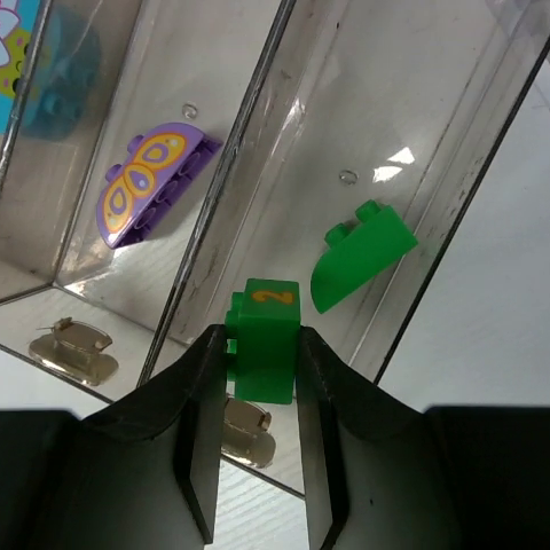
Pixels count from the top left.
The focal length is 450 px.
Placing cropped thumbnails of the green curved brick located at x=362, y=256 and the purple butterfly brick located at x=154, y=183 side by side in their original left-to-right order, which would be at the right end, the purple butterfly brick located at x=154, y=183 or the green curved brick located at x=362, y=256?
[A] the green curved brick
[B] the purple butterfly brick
[A] the green curved brick
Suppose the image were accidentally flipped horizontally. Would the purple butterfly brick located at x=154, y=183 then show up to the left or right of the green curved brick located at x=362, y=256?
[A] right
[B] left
[A] right
